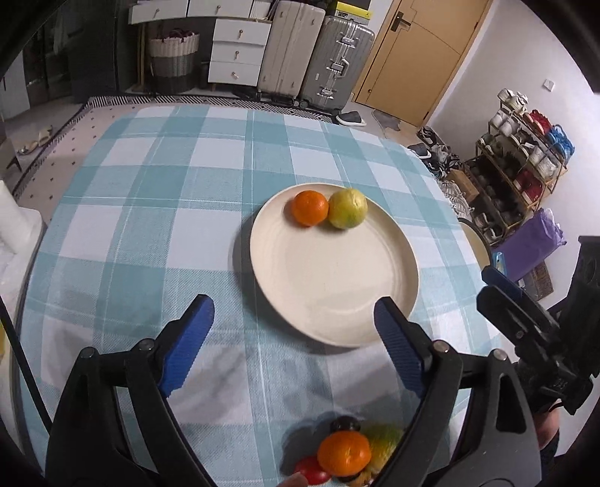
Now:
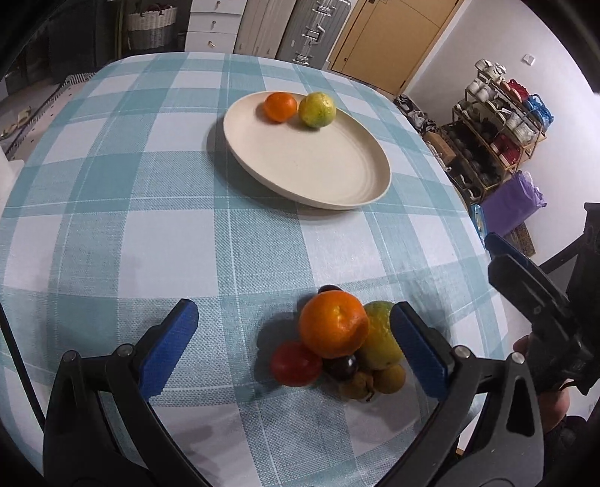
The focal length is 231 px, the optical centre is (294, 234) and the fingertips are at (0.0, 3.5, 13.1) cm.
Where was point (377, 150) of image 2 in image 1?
[407, 251]
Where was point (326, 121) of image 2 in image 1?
[356, 223]
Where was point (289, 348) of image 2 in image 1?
[308, 461]
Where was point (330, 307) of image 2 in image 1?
[342, 450]
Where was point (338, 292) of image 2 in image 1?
[349, 435]
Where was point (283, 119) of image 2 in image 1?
[312, 224]
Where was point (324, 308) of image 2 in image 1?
[337, 450]
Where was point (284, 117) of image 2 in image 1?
[313, 223]
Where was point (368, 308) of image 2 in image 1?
[374, 437]
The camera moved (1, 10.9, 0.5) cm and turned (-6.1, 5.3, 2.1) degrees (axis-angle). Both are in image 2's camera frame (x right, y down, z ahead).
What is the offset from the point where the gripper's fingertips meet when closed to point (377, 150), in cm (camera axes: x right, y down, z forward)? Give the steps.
In image 1: (407, 251)
Lens distortion: too large to triangulate
Depth ≈ 29.9 cm
Right of the camera ≈ 11.9 cm
Down from the camera ≈ -12.1 cm
From the fingertips = (right, down, depth) - fingertips = (11.9, -12.1, 29.9) - (0.0, 3.5, 13.1) = (11.9, -15.6, 16.8) cm
Between the fingers? no
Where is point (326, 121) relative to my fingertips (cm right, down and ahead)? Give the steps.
In image 1: (356, 223)
Lens distortion: too large to triangulate
Depth ≈ 28.5 cm
Right of the camera ≈ 4.4 cm
Down from the camera ≈ -15.4 cm
From the fingertips = (right, down, depth) - fingertips = (4.4, -15.4, 28.5) - (0.0, 3.5, 13.1) = (4.4, -18.9, 15.4) cm
Between the fingers? no
